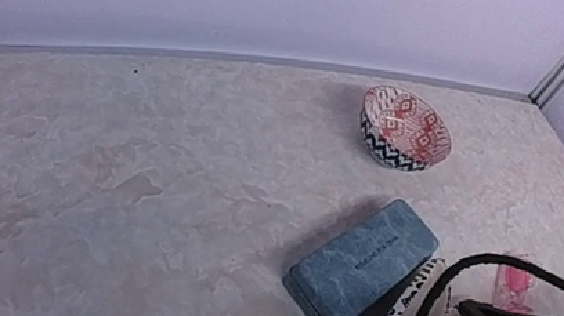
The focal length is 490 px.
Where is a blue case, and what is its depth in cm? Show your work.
Location: (361, 264)
Edges: (340, 235), (383, 293)
Span in the image = sqrt((383 - 340)^2 + (293 - 235)^2) = 72 px
Actual span: about 6.4 cm
Distance = focal length * actual span / span in the image = 490 * 6.4 / 72 = 43.6 cm
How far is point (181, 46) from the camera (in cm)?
58.8
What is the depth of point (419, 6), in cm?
61.3
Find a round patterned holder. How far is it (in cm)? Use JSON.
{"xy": [414, 135], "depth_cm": 56.9}
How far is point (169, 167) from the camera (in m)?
0.459
